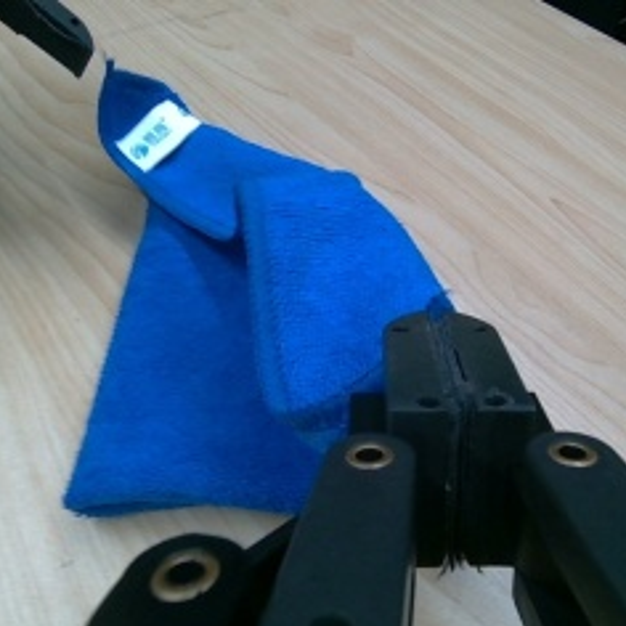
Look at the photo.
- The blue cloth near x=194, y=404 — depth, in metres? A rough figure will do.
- Depth: 0.20 metres.
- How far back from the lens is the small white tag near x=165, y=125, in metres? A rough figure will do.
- It's roughly 0.25 metres from the lens.
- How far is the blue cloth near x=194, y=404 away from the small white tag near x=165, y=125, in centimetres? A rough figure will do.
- roughly 13 centimetres
